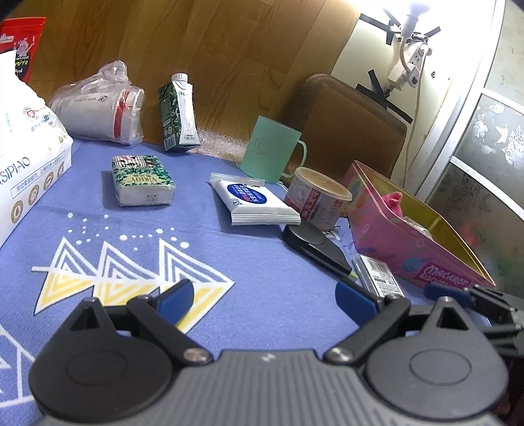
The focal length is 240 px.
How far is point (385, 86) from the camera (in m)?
0.474
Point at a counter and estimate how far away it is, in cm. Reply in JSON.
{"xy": [268, 288], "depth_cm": 18.9}
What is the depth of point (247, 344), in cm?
13.9
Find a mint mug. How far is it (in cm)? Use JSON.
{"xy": [270, 150], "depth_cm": 38.4}
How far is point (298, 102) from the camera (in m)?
0.440
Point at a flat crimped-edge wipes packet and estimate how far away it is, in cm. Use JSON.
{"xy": [254, 203], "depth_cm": 24.5}
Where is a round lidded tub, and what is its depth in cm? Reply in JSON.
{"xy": [316, 198], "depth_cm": 29.5}
